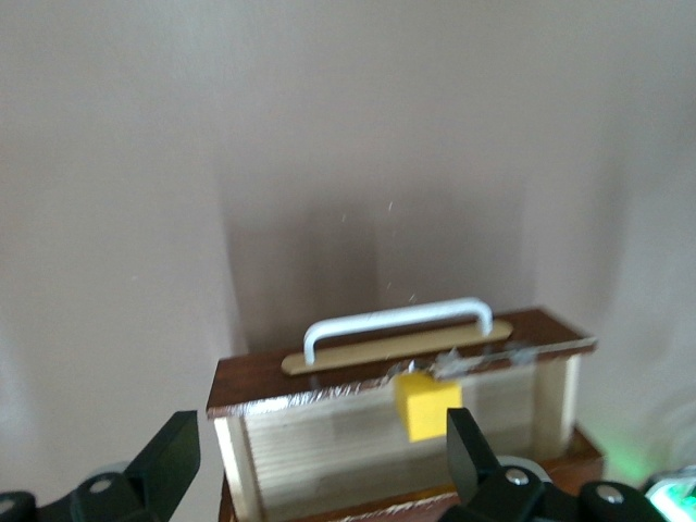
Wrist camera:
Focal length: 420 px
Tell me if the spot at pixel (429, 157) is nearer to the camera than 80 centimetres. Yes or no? yes
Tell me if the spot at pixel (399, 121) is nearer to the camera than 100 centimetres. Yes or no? yes
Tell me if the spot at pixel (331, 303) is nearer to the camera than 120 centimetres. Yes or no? yes
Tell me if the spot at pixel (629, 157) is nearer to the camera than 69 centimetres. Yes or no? yes
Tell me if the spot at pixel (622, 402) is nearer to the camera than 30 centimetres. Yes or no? no
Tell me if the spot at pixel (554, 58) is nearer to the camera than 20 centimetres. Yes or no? no
